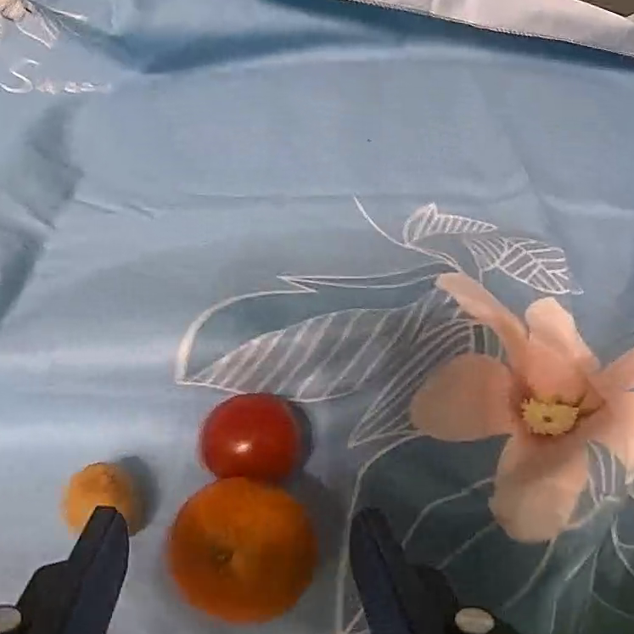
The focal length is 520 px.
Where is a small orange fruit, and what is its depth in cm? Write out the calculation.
Pixel: (242, 540)
Endpoints: (171, 531), (313, 571)
Span in the image = √((313 - 171)² + (571 - 531)²) = 148 px
Physical span ≈ 4.0 cm
Depth = focal length · physical span / span in the image = 520 · 4.0 / 148 = 14.1 cm
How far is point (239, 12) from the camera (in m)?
0.296
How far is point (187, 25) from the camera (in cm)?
29.8
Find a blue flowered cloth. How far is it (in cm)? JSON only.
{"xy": [586, 306], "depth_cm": 17.8}
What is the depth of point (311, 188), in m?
0.237
